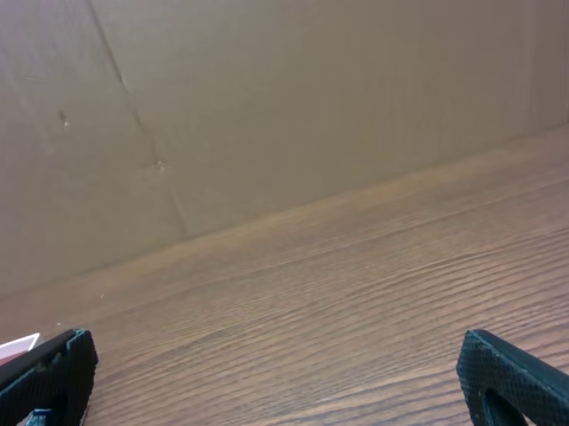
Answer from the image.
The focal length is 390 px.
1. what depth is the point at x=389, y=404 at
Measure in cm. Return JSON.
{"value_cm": 28.1}
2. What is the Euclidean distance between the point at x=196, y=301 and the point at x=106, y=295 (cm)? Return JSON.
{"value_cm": 16.6}
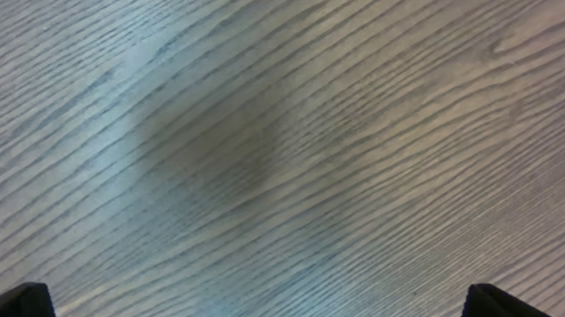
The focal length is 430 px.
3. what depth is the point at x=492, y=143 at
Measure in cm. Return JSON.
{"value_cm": 33.7}
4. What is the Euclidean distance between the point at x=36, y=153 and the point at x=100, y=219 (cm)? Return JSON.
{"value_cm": 5.9}
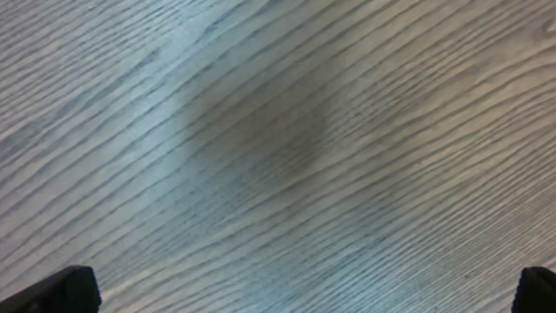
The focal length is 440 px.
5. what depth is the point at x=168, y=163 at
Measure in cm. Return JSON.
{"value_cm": 29.4}
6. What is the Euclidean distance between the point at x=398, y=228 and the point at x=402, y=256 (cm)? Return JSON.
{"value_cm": 2.3}
